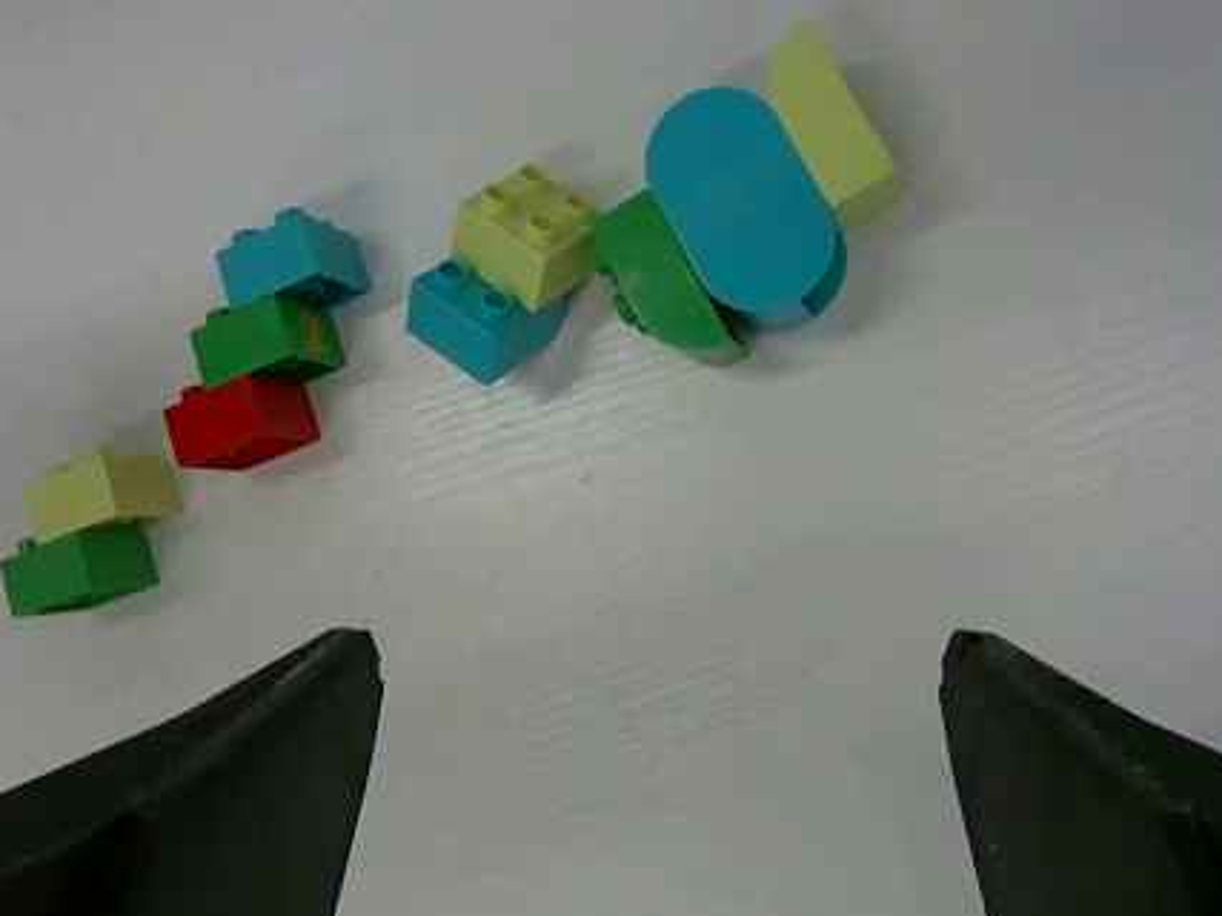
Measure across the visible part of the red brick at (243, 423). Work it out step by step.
Physical span ~ 4.3 cm
Edge pixels: (169, 439), (312, 410)
Span in the image = sqrt((312 - 169)**2 + (439 - 410)**2) = 146 px
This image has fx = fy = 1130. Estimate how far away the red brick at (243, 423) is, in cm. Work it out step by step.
Distance from the camera = focal length * physical span / span in the image = 1130 * 4.3 / 146 = 33.3 cm
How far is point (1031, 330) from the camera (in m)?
0.304
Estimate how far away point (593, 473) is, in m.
0.335
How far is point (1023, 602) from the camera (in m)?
0.303
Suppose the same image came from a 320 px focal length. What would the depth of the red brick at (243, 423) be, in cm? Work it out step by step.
Distance from the camera = focal length * physical span / span in the image = 320 * 4.3 / 146 = 9.4 cm
